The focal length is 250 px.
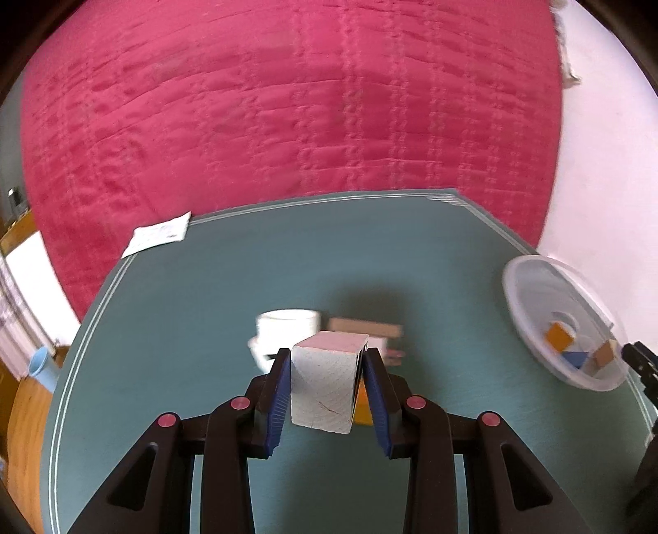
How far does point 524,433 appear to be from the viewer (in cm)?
13.9

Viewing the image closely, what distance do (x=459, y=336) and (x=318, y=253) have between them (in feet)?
0.698

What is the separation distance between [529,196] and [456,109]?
41.4cm

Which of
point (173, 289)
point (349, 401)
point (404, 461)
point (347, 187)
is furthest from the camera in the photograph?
point (347, 187)

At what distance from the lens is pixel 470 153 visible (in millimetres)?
511

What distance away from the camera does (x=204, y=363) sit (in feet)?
0.698

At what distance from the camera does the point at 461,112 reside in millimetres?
440

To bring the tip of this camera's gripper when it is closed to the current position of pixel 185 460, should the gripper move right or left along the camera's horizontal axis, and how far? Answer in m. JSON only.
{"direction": "left", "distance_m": 0.044}

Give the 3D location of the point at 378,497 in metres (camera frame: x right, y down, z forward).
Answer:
(0.033, 0.141, 0.125)

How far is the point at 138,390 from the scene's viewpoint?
0.182 meters

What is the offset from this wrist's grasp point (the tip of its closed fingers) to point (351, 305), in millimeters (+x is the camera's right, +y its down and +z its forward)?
(22, -16, 140)

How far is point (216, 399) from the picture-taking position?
0.185 m

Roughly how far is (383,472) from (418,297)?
0.192m

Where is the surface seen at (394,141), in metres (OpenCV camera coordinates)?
(0.141, -0.324, 0.479)

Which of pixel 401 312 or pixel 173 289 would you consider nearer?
pixel 401 312

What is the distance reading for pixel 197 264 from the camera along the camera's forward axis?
34.4cm

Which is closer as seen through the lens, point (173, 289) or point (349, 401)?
point (349, 401)

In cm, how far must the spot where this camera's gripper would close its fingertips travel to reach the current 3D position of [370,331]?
8.1

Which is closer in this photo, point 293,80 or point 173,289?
point 173,289

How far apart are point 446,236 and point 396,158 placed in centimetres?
24.5

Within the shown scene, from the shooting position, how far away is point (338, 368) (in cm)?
10.3

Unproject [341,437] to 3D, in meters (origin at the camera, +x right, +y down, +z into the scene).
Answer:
(0.008, 0.110, 0.163)

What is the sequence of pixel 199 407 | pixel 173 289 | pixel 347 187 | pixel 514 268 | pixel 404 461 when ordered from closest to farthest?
pixel 404 461, pixel 199 407, pixel 514 268, pixel 173 289, pixel 347 187

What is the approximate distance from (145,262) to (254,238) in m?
0.210

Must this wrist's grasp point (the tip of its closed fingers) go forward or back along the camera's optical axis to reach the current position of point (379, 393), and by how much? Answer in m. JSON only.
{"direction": "back", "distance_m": 0.051}

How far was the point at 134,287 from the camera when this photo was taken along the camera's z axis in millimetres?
308

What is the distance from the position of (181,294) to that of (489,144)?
2.493ft
